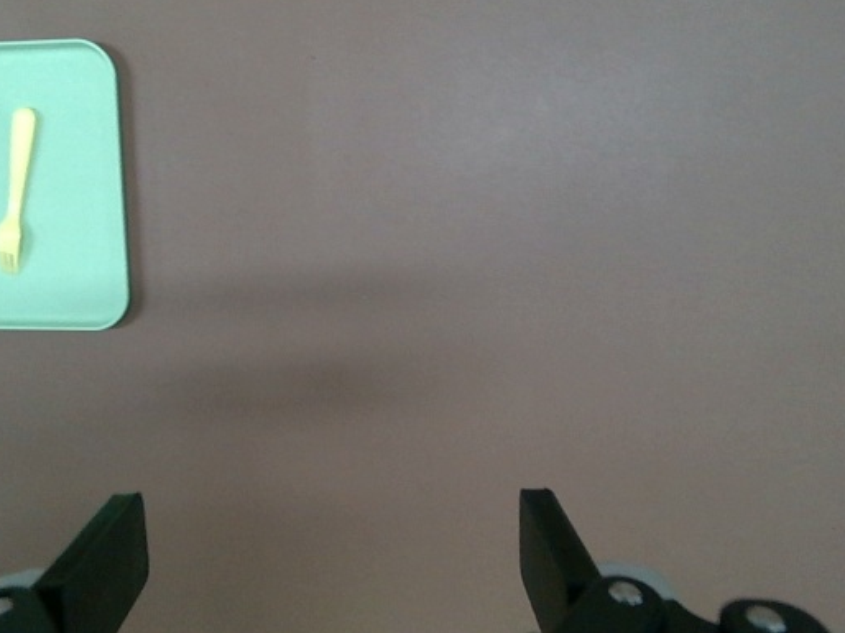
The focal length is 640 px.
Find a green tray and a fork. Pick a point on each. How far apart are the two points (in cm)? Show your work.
Green tray: at (69, 286), depth ≈ 60.1 cm
Fork: at (22, 127), depth ≈ 58.5 cm
Gap across the image ≈ 15.3 cm
Depth gap = 60.1 − 58.5 = 1.6 cm
Distance = √(gap across the image² + depth gap²) = √(15.3² + 1.6²) = 15.4 cm
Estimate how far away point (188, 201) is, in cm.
58.4
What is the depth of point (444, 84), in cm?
54.7
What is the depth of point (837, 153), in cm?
52.1
